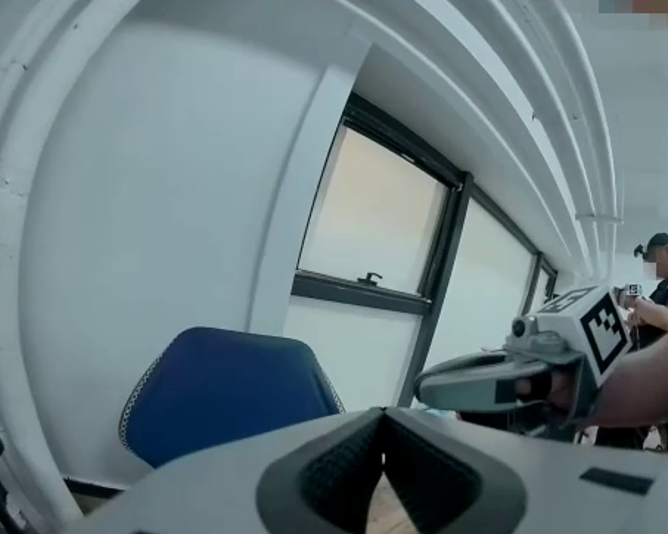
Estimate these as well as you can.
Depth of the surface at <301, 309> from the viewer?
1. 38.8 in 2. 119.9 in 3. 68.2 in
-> 1.
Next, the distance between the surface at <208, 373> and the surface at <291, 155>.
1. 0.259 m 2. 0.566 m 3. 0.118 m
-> 2.
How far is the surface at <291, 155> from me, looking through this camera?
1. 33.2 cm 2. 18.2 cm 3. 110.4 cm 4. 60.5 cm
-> 4.
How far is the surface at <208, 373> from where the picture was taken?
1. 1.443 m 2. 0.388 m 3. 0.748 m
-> 2.
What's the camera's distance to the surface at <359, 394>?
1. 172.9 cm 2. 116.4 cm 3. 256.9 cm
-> 2.
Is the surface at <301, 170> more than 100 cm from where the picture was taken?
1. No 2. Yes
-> 1.
